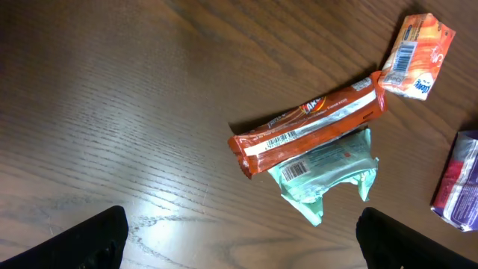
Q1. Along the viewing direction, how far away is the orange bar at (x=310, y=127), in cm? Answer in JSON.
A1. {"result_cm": 24.1}

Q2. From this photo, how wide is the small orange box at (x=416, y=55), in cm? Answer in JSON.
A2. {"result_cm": 4.8}

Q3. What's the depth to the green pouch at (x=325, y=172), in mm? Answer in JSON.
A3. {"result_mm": 241}

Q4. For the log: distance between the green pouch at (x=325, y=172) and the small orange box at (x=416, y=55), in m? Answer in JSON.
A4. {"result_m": 0.141}

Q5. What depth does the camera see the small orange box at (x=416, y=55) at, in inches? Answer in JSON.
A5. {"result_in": 9.0}

